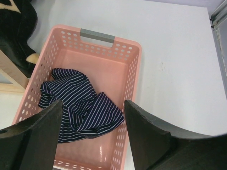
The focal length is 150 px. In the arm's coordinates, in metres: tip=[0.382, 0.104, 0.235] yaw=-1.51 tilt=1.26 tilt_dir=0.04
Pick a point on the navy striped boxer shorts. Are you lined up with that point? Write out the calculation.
Navy striped boxer shorts: pixel (81, 113)
Going straight down, the gripper lands at: (89, 124)
Error right in the image ≈ -0.016 m
Error up in the image ≈ 0.023 m
Image right, in the arm's axes = (cos(yaw), sin(yaw)) = (cos(-1.51), sin(-1.51)) = (0.061, -0.998)
Image up, in the arm's axes = (-sin(yaw), cos(yaw)) = (0.998, 0.061)
Move = error right · image right + error up · image up = -0.016 · (0.061, -0.998) + 0.023 · (0.998, 0.061) = (0.022, 0.017) m
Target = tip + move = (0.382, 0.104) + (0.022, 0.017) = (0.404, 0.121) m
Length of the move = √(0.022² + 0.017²) = 0.028 m
Lined up (within 0.02 m)? 0.028 ≥ 0.02, so no
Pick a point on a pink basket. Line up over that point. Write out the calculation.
Pink basket: pixel (133, 67)
Going straight down, the gripper lands at: (89, 124)
Error right in the image ≈ 0.101 m
Error up in the image ≈ 0.131 m
Image right, in the arm's axes = (cos(yaw), sin(yaw)) = (cos(-1.51), sin(-1.51)) = (0.061, -0.998)
Image up, in the arm's axes = (-sin(yaw), cos(yaw)) = (0.998, 0.061)
Move = error right · image right + error up · image up = 0.101 · (0.061, -0.998) + 0.131 · (0.998, 0.061) = (0.137, -0.093) m
Target = tip + move = (0.382, 0.104) + (0.137, -0.093) = (0.519, 0.011) m
Length of the move = √(0.137² + (-0.093)²) = 0.166 m
Lined up already (within 0.02 m)? 0.166 ≥ 0.02, so no
